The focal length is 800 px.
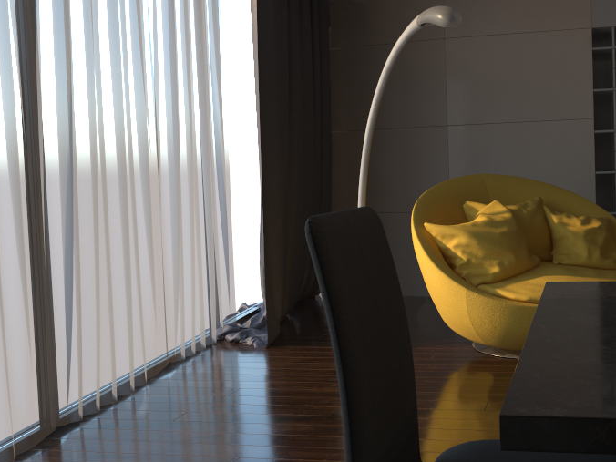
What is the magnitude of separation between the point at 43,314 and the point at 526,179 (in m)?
3.05

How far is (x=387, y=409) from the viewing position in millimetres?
1378

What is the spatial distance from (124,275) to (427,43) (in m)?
3.45

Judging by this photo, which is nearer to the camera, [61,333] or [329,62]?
[61,333]

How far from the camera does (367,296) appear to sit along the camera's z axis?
136 centimetres

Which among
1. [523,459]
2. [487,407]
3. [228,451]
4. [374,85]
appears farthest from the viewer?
[374,85]

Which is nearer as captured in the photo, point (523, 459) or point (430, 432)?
point (523, 459)

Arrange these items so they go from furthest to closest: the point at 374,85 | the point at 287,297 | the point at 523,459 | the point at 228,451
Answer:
the point at 374,85, the point at 287,297, the point at 228,451, the point at 523,459

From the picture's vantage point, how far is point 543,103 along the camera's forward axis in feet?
19.9

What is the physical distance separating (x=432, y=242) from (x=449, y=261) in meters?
0.14

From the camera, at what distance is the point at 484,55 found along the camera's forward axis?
6199 mm

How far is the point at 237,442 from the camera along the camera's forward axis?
3.22 meters

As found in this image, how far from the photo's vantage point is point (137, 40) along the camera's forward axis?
416 centimetres

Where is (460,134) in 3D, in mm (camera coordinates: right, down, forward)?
(1218, -775, 6314)

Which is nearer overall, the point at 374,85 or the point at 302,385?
the point at 302,385

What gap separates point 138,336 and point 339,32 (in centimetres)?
355

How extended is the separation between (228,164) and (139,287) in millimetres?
1520

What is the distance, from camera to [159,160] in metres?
4.44

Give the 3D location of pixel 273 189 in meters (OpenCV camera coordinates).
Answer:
(-0.21, -0.26, 5.15)

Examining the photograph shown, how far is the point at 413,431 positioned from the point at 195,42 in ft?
12.6

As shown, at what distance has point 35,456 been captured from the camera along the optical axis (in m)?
3.25

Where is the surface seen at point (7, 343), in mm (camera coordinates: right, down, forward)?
(-1106, 419, 3207)

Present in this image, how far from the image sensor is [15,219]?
3175mm
